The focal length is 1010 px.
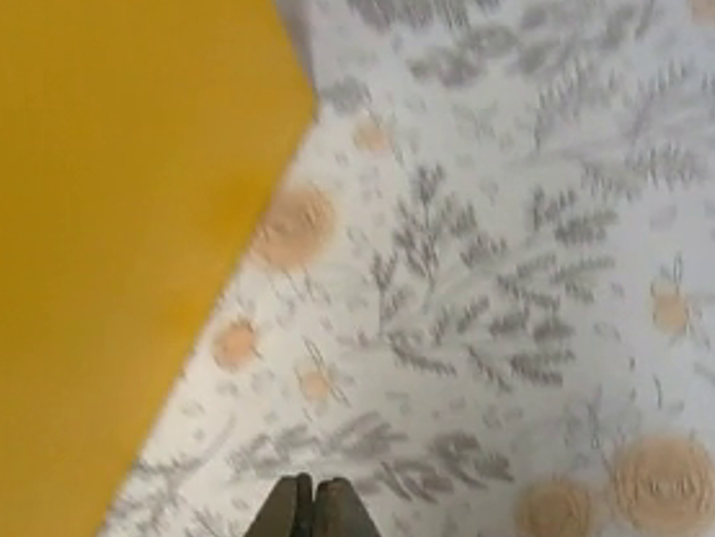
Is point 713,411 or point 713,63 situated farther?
point 713,63

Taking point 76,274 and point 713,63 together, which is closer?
point 76,274

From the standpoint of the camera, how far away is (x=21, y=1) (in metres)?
0.256

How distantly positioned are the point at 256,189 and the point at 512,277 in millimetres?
109

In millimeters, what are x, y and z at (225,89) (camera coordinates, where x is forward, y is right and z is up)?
(365, -47, 63)

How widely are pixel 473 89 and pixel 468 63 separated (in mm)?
13

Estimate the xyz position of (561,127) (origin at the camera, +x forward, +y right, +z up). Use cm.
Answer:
(42.0, 8.2, 5.6)

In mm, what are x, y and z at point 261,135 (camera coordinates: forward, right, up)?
(403, -38, 51)

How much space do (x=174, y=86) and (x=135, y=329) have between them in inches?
3.52

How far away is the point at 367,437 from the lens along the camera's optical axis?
38.8 centimetres

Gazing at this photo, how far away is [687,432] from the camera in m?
0.367

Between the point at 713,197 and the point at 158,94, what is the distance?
21.4cm

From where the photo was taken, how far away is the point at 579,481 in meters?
0.368

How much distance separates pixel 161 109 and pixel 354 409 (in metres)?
0.138

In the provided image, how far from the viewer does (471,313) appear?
0.399 metres

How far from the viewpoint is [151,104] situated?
32.5 cm

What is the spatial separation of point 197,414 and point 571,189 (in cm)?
17.4

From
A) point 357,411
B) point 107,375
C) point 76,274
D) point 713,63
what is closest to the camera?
point 76,274

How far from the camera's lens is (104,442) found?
374mm

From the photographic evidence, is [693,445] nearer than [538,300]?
Yes

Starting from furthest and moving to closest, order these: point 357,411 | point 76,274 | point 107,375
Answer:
point 357,411 → point 107,375 → point 76,274

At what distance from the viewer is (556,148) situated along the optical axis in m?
0.417

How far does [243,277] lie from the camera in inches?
16.63
